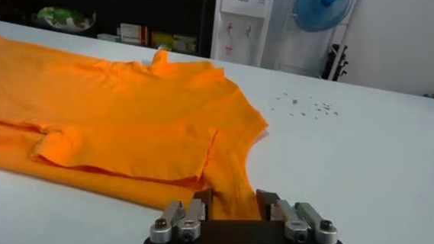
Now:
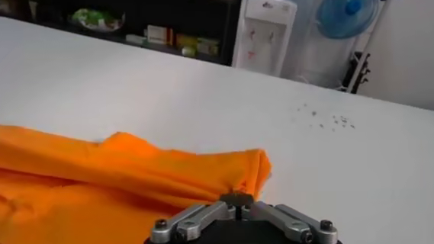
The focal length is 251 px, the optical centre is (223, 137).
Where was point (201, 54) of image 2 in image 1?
[178, 51]
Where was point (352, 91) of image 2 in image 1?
[333, 81]
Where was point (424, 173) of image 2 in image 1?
[415, 158]
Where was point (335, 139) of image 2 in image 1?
[319, 127]
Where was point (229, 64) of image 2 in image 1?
[208, 57]
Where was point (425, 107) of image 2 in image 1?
[401, 96]
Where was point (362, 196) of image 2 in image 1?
[353, 187]
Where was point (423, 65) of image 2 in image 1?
[398, 55]
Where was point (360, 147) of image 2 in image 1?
[346, 134]
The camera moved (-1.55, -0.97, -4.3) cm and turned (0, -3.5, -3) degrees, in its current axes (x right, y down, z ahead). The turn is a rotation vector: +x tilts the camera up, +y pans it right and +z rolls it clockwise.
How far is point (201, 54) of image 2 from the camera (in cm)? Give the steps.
In image 1: (178, 51)
Lens distortion: small
With the camera's turn undone = (178, 51) rotated by (0, 3.5, 3) degrees = (198, 50)
Parallax in y = 50 - 54 = -4 px, too small to triangulate
Depth ≈ 174.6 cm
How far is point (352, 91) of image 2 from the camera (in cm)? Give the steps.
In image 1: (333, 81)
Lens distortion: small
With the camera's turn undone = (333, 81) rotated by (0, 3.5, 3) degrees = (355, 86)
Parallax in y = 86 - 91 = -5 px, too small to triangulate
Depth ≈ 170.3 cm
